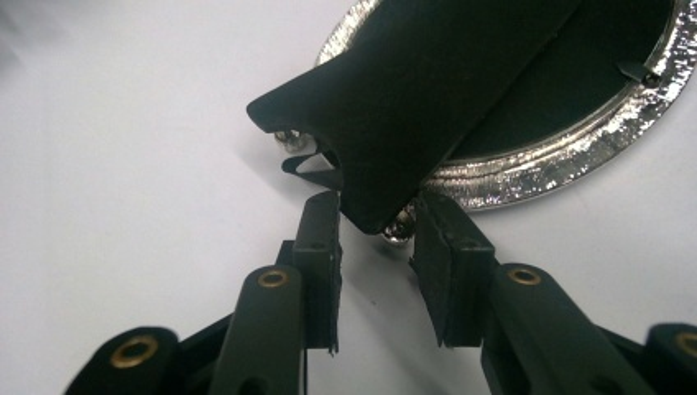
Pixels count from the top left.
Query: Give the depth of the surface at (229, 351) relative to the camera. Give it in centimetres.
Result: around 5.2 cm
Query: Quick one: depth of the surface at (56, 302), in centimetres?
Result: around 12.5 cm
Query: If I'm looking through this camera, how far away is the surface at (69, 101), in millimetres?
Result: around 173 mm
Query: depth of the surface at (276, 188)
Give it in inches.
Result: around 5.2 in
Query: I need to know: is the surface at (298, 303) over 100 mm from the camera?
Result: no
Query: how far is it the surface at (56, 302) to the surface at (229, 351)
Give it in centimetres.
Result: around 11.4 cm
